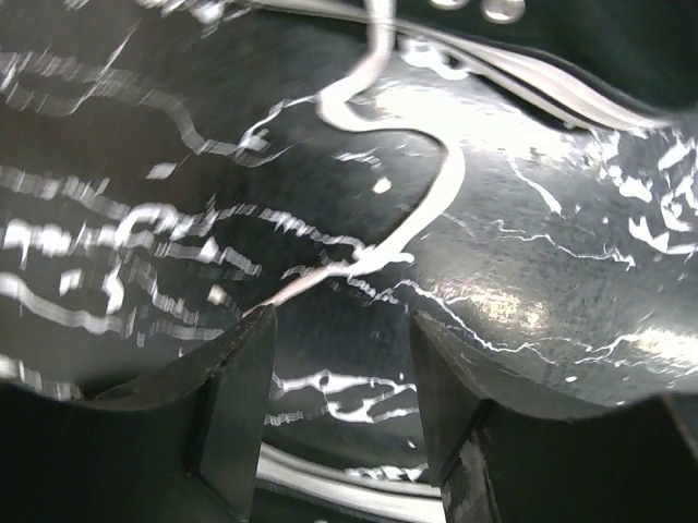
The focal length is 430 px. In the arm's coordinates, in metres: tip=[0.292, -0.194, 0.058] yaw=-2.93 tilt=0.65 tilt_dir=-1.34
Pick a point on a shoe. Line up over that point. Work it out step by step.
Shoe: pixel (609, 64)
Going straight down, the gripper lands at: (347, 286)
Offset right in the picture ≈ 0.084 m
Offset up in the picture ≈ 0.087 m
Picture right, in the arm's axes = (cos(yaw), sin(yaw)) = (cos(-2.93), sin(-2.93)) = (-0.978, -0.210)
Picture up, in the arm's axes = (-sin(yaw), cos(yaw)) = (0.210, -0.978)
Move = offset right × picture right + offset up × picture up = 0.084 × (-0.978, -0.210) + 0.087 × (0.210, -0.978) = (-0.064, -0.103) m
Goal = tip + move = (0.292, -0.194) + (-0.064, -0.103) = (0.228, -0.297) m
Distance to move = √((-0.064)² + (-0.103)²) = 0.121 m
Lined up before moving (within 0.02 m)? 0.121 ≥ 0.02, so no
